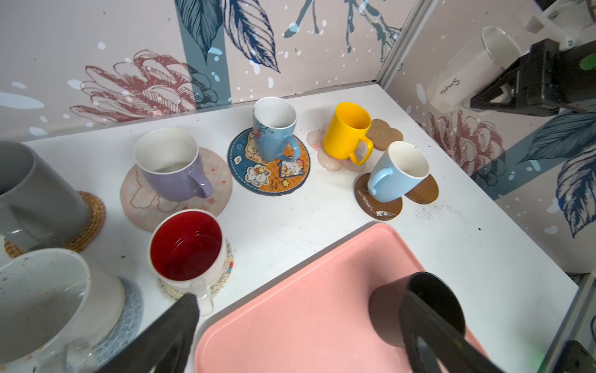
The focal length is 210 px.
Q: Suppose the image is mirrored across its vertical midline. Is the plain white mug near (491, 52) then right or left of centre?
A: left
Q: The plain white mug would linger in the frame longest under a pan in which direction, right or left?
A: right
